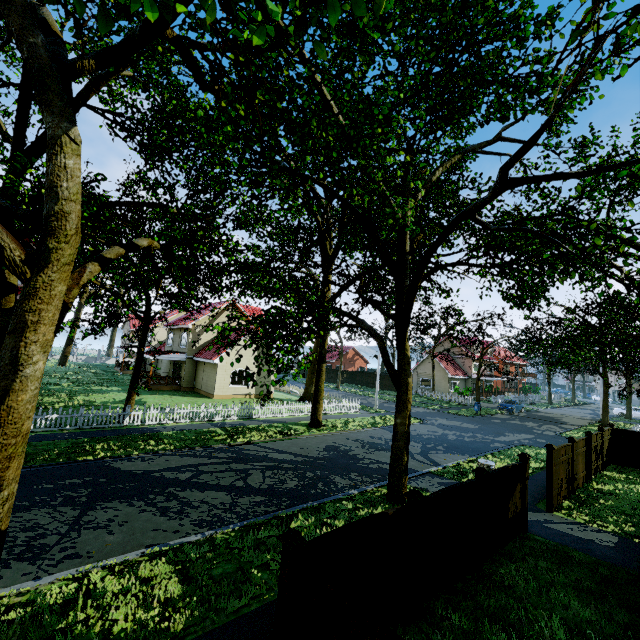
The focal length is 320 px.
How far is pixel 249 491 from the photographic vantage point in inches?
427

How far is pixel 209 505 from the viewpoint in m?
9.66

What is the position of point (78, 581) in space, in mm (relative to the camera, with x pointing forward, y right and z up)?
(6254, -4720, -5111)

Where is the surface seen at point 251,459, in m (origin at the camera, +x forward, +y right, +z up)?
(14.01, -3.00, -6.11)

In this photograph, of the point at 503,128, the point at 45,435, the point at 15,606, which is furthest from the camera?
the point at 45,435

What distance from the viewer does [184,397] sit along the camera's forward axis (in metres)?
27.1

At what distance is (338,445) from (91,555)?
1216 centimetres

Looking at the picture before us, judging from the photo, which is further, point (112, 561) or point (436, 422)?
point (436, 422)

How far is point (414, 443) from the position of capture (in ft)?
63.5

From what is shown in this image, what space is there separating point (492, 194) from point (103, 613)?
34.8 ft

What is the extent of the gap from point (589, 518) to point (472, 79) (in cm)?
1401

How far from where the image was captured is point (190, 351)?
103 feet

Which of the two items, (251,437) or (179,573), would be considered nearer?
(179,573)

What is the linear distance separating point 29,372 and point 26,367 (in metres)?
0.08

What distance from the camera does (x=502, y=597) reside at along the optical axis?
6.51 m

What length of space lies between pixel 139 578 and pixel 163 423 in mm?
13126

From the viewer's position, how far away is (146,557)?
7.13 m

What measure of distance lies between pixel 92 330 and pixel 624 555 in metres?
24.8

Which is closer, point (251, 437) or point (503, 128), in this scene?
point (503, 128)

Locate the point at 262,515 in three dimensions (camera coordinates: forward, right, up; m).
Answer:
(9.41, -1.69, -5.75)

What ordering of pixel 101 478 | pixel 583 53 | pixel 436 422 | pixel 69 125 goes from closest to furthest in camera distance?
pixel 69 125 → pixel 583 53 → pixel 101 478 → pixel 436 422

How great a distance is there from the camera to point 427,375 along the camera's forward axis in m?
49.1

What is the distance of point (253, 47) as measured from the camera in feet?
7.62
